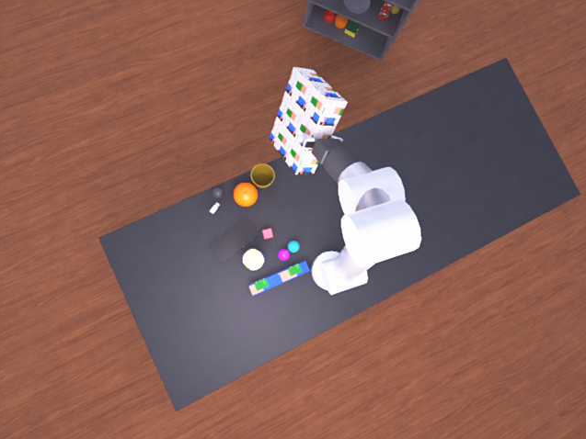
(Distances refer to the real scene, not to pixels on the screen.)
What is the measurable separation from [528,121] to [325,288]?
1037 millimetres

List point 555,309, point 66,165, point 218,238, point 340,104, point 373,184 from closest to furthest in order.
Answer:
point 373,184, point 340,104, point 218,238, point 66,165, point 555,309

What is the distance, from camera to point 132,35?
1988 millimetres

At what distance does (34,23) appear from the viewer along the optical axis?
193.4 centimetres

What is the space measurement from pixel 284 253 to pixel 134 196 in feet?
3.815

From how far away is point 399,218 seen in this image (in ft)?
1.940

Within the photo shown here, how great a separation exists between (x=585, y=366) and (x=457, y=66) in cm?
201.2

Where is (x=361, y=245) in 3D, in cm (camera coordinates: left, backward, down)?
(-11.7, -58.3, 4.5)

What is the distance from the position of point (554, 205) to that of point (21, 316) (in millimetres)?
2505

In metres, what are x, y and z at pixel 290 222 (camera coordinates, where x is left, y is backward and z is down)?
(0.010, -1.181, 0.011)

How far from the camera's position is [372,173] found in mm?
722

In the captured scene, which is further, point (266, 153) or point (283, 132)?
point (266, 153)

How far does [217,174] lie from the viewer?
1.947 m

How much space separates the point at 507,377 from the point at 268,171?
192.0 cm

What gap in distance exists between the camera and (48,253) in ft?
5.909

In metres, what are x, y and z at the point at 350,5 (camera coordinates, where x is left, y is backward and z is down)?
(-0.319, -1.904, -1.198)

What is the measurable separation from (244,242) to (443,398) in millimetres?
1600

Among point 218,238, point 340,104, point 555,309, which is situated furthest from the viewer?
point 555,309

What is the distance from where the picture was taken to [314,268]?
3.731 feet

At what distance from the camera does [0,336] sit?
1.731m

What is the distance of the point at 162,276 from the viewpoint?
1.115 m
